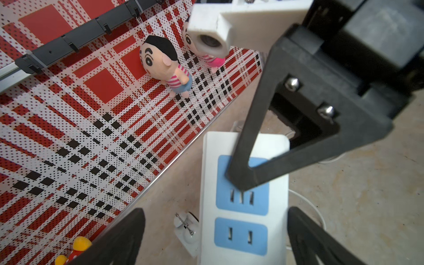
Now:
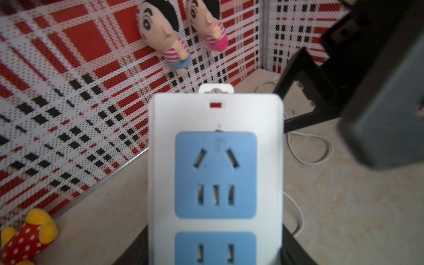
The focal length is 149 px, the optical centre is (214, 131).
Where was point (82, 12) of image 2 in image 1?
[97, 64]
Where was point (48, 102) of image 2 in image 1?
[79, 143]
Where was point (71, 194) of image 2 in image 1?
[106, 219]
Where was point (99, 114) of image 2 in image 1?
[121, 145]
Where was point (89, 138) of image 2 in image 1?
[115, 168]
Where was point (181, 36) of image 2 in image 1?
[182, 61]
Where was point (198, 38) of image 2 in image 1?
[198, 59]
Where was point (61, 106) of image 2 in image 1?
[90, 145]
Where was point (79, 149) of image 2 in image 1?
[108, 179]
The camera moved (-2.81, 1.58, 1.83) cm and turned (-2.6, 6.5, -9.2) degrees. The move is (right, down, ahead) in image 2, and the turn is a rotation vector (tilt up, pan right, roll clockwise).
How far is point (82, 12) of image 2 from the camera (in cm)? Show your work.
Match in image 1: (97, 64)
Lens distortion: small, but non-square pixels can throw off triangulation
Depth ≈ 34.5 cm
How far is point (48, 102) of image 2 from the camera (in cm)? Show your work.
Match in image 1: (79, 143)
Lens distortion: small
Without the rotation = (79, 143) rotated by (2.6, -6.5, 9.2) degrees = (45, 111)
Shift in y = 111 − 102 = 9 px, too small to triangulate
Depth ≈ 37.3 cm
